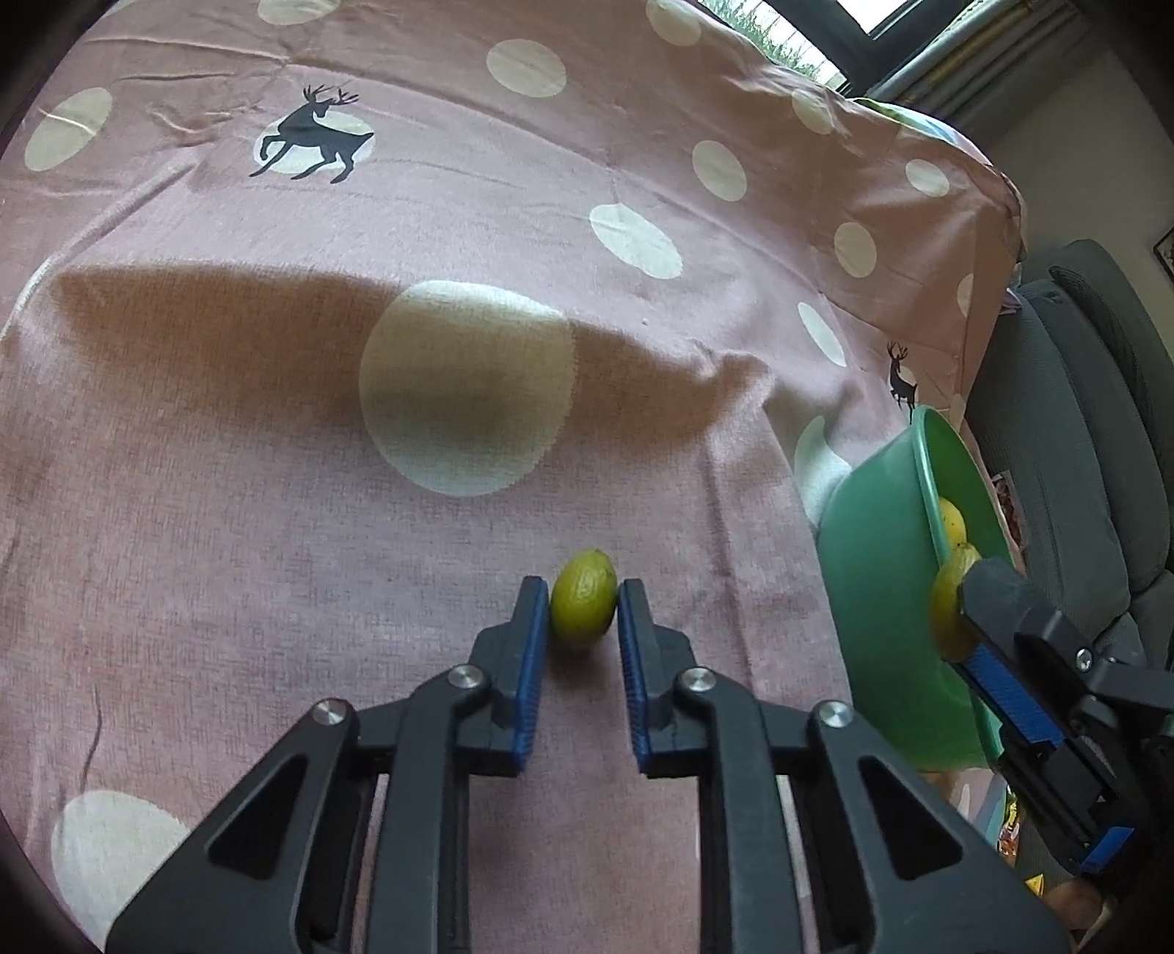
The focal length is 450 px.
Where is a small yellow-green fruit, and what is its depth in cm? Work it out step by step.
Location: (585, 588)
Edges: (575, 648), (591, 549)
Size in the image = √((591 - 575)² + (648 - 549)²) = 100 px
True size ≈ 2.7 cm
Depth = focal length × true size / size in the image = 450 × 2.7 / 100 = 12.2 cm
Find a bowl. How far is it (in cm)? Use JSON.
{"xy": [882, 544], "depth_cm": 14.3}
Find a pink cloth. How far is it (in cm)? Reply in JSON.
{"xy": [283, 465], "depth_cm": 9.9}
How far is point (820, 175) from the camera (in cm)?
35.7
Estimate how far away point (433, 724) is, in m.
0.064
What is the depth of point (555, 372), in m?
0.135
